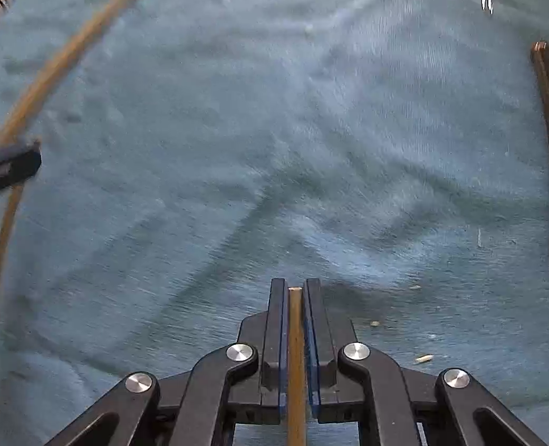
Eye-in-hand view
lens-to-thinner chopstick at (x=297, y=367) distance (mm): 115
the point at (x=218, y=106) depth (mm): 161
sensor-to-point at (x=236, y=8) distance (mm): 180
